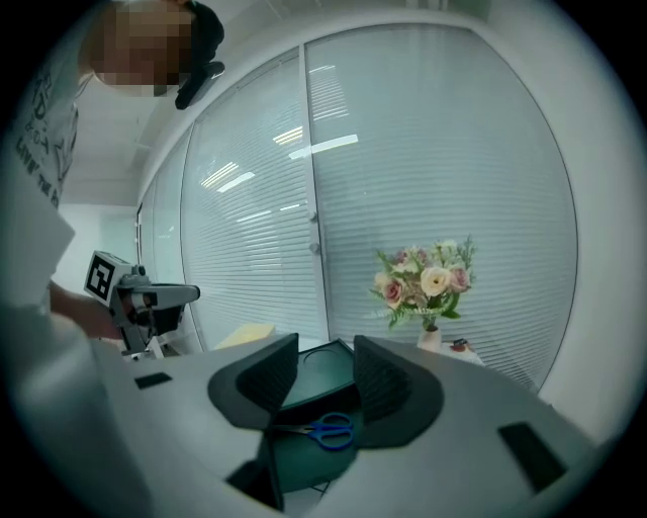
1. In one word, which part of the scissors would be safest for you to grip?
Handles
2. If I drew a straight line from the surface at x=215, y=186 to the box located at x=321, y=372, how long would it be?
96.8 cm
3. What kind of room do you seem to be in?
It looks like an office-like indoor space with glass partitions and blinds.
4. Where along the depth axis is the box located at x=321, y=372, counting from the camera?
26.7 cm
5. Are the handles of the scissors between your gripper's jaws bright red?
No, the scissors' handles are blue.
